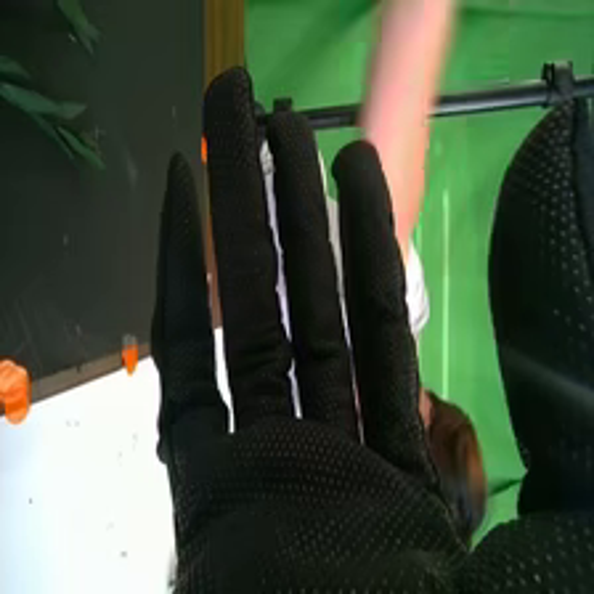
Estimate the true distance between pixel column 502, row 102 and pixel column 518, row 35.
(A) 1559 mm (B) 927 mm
(B) 927 mm
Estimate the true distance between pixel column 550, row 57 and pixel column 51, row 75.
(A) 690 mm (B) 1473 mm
(B) 1473 mm
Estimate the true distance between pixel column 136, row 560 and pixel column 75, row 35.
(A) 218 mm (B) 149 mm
(A) 218 mm
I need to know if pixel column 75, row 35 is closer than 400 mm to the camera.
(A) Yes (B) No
(A) Yes
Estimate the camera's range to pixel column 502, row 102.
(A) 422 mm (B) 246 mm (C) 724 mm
(A) 422 mm
